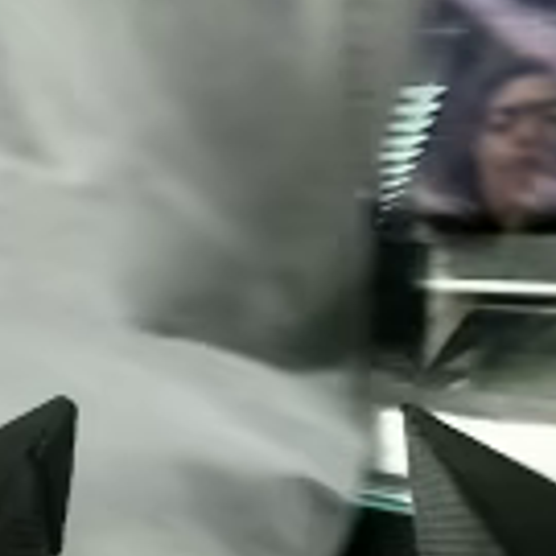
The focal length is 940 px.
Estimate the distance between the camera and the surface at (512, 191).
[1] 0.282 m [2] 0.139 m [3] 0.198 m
[2] 0.139 m
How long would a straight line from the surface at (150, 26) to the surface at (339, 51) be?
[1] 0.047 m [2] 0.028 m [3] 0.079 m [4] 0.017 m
[2] 0.028 m
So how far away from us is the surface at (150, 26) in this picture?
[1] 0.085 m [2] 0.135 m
[2] 0.135 m
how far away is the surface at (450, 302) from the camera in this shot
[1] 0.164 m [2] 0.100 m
[1] 0.164 m
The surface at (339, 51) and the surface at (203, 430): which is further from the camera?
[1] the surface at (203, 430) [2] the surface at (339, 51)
[1] the surface at (203, 430)
